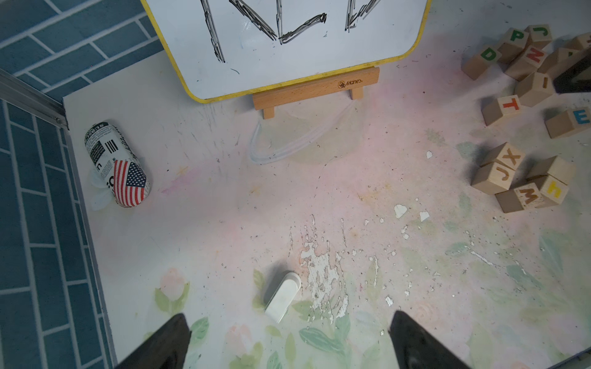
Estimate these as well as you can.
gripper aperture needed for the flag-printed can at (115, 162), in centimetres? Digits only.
6.4

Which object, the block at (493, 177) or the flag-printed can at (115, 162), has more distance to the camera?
flag-printed can

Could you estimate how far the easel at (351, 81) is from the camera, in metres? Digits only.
0.307

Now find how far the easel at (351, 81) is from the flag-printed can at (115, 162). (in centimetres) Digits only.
39.1

